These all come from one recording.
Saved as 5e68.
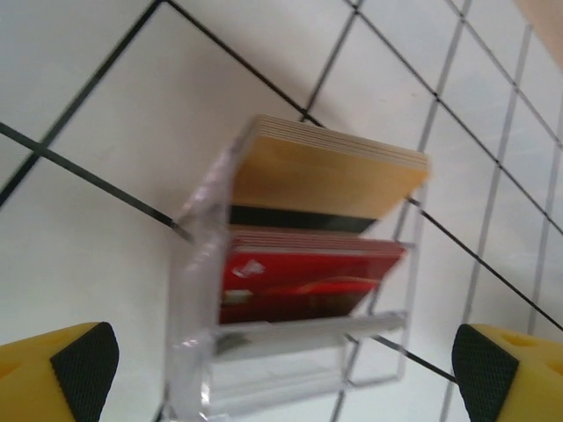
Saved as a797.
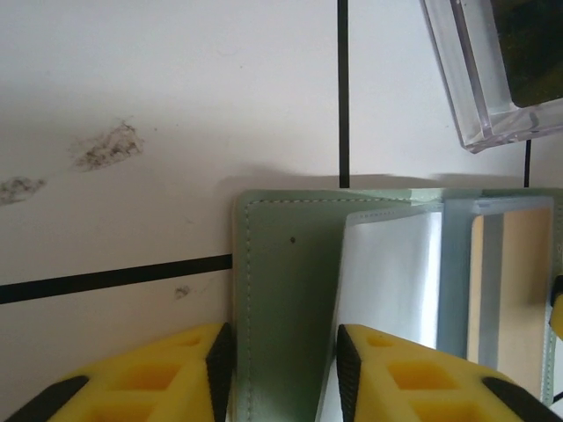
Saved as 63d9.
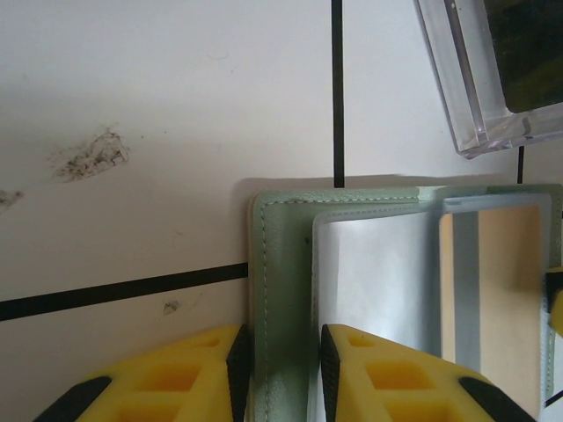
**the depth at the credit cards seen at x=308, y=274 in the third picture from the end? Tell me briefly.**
Estimated at 0.142 meters.

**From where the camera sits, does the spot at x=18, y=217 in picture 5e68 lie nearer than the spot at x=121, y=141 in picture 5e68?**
yes

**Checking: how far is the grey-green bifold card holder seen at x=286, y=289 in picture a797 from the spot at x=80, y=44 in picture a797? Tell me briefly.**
Roughly 0.077 meters in a straight line.

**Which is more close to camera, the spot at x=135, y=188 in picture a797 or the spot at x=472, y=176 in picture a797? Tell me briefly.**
The spot at x=135, y=188 in picture a797, it seems.

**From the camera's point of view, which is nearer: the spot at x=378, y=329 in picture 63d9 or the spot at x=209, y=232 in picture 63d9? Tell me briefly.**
The spot at x=209, y=232 in picture 63d9, it seems.

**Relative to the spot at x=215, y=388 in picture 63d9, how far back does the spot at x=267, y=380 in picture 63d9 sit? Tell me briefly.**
The gap is 0.032 meters.

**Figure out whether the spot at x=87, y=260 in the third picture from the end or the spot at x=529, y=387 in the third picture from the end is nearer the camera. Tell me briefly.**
That would be the spot at x=529, y=387 in the third picture from the end.

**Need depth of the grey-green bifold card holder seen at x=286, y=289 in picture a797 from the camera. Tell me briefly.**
0.098 meters.

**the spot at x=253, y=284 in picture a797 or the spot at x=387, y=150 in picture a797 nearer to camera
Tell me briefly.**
The spot at x=253, y=284 in picture a797 is closest.

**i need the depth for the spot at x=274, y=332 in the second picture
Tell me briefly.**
About 0.097 meters from the camera.

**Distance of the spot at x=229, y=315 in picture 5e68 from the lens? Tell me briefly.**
0.145 meters or so.

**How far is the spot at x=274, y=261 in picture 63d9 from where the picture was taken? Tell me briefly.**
I'd estimate 0.091 meters.

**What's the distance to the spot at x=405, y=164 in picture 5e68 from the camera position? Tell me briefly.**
Looks like 0.139 meters.

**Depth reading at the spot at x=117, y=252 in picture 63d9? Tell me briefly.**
0.077 meters from the camera.

